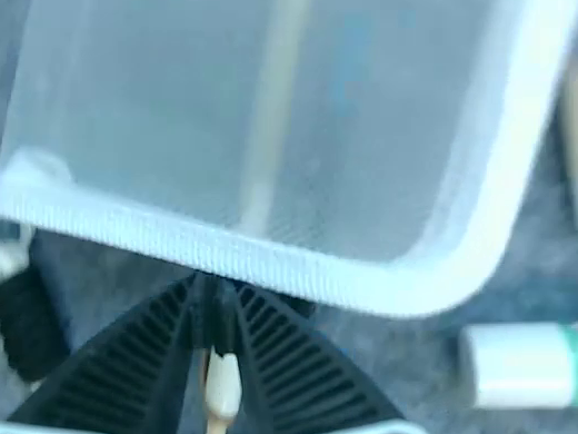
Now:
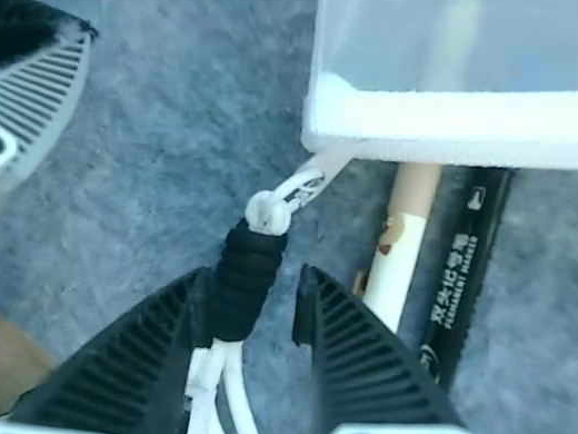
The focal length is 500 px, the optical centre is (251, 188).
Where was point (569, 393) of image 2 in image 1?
[416, 332]
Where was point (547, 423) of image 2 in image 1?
[399, 361]
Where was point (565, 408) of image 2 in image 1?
[414, 347]
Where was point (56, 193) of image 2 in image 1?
out of view
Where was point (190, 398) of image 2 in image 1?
hidden
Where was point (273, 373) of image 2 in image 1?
hidden
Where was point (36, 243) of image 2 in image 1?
out of view
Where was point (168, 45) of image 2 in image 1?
[19, 37]
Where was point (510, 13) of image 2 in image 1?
out of view
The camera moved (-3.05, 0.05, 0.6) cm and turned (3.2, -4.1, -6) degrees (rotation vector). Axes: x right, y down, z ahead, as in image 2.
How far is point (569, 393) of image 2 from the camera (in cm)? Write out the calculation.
In image 1: (416, 332)
Lens distortion: small
Without the rotation = (416, 332) rotated by (-3.2, 4.1, 6) degrees = (442, 386)
Parallax in x = 442 - 569 = -127 px
Pixels from centre = 442 - 251 = 191 px
Depth = (focal length * move right - pixels from centre * move ahead) / parallax = (500 * (-3.05) - 191 * 0.6) / (-127) = (-1525 - 114.6) / (-127) = -1639.6 / (-127) = 12.9 cm
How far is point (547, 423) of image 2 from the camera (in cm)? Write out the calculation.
In image 1: (399, 361)
Lens distortion: small
Without the rotation = (399, 361) rotated by (-3.2, 4.1, 6) degrees = (421, 415)
Parallax in x = 421 - 547 = -126 px
Pixels from centre = 421 - 251 = 170 px
Depth = (focal length * move right - pixels from centre * move ahead) / parallax = (500 * (-3.05) - 170 * 0.6) / (-126) = (-1525 - 102) / (-126) = -1627 / (-126) = 12.9 cm
